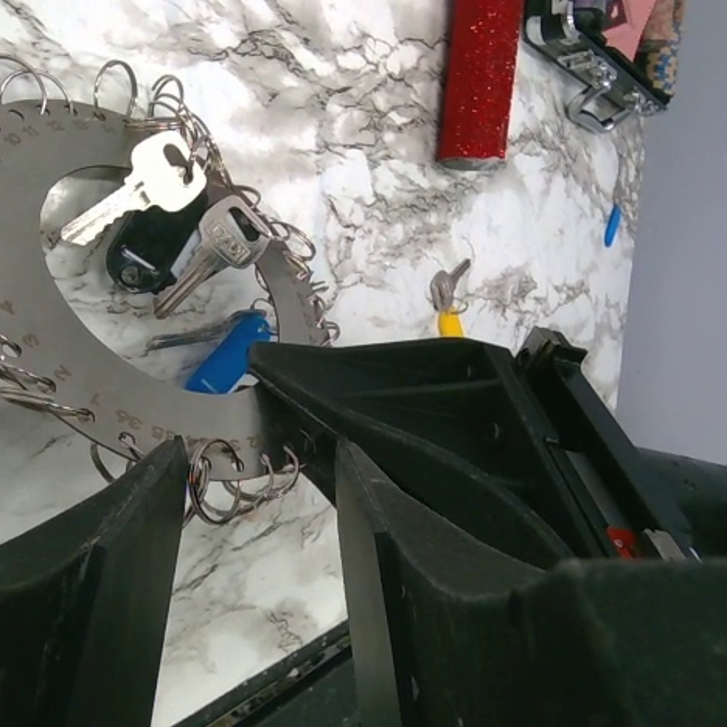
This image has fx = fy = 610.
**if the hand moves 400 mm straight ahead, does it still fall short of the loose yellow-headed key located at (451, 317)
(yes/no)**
No

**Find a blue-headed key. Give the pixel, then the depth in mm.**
(232, 351), 252 mm

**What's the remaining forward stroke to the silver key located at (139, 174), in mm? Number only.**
102

